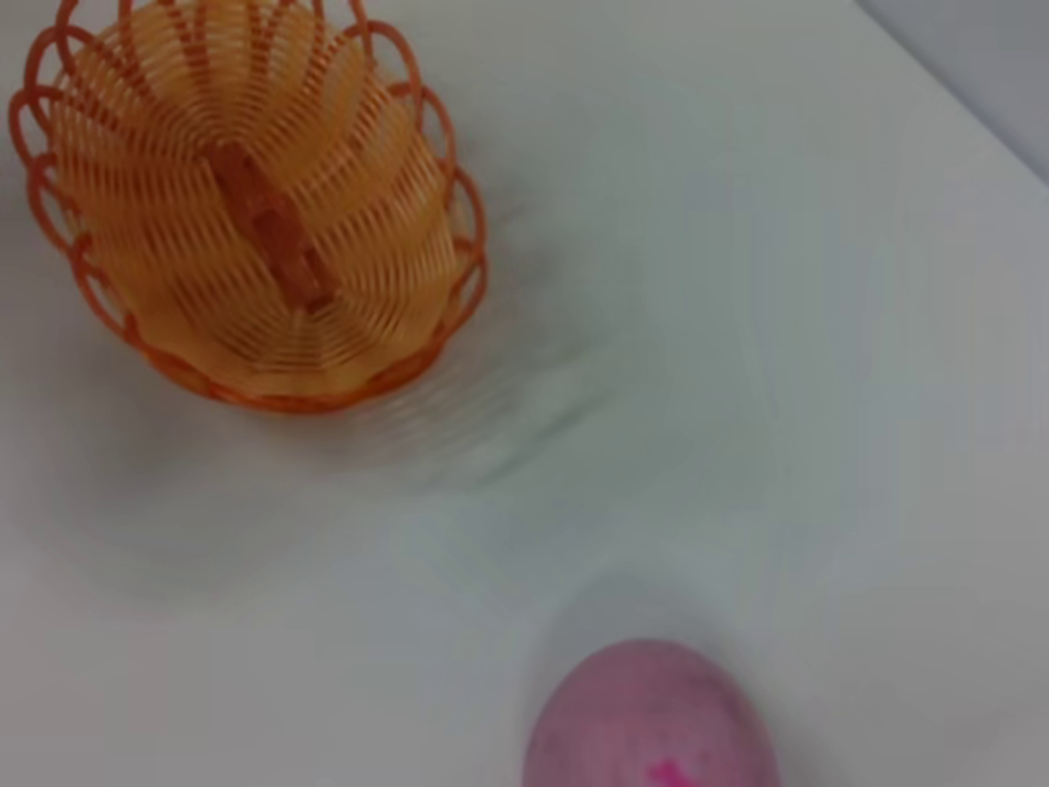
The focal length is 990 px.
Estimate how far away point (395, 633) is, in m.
0.29
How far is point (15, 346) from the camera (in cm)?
31.8
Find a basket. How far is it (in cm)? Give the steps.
Pixel: (264, 222)
Endpoints: (31, 206), (482, 206)
Apparent size = 482 - 31 = 451 px
True size ≈ 14.6 cm
Distance from the camera = focal length · true size / apparent size = 990 · 14.6 / 451 = 32.0 cm
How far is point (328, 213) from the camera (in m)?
0.34
